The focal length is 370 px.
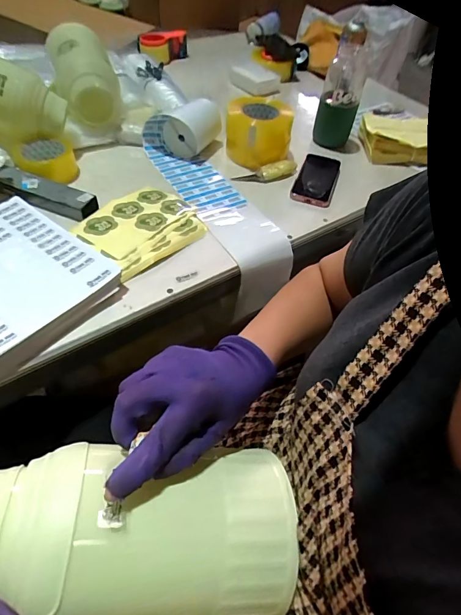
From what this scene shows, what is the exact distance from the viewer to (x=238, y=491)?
296 millimetres

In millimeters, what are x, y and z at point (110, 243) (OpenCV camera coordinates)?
(-188, -100, 579)

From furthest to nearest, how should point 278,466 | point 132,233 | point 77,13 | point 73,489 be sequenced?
1. point 77,13
2. point 132,233
3. point 278,466
4. point 73,489

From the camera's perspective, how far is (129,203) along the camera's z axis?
0.656 meters

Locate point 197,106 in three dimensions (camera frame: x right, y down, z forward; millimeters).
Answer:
(-69, -422, 774)

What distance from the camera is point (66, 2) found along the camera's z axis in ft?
4.316

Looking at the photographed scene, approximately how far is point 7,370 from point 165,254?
0.897 feet

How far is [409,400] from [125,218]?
1.718ft

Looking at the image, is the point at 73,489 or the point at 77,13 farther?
the point at 77,13

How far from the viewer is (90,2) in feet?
4.472

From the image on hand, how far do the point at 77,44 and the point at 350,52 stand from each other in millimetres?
548

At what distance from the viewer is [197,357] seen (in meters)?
0.320

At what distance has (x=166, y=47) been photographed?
3.465 ft

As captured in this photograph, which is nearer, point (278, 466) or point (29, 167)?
point (278, 466)

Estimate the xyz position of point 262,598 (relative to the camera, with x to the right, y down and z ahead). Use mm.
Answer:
(24, 220, 279)

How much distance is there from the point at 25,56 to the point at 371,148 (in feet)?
3.113

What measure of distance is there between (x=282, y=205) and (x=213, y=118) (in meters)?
0.263

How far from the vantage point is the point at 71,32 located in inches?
29.55

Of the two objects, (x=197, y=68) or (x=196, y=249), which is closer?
(x=196, y=249)

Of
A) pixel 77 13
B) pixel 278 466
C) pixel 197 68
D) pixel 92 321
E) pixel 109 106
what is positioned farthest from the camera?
pixel 77 13

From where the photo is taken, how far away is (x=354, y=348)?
0.274m

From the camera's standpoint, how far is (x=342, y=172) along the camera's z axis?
0.771 metres

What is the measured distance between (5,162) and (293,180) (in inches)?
21.25
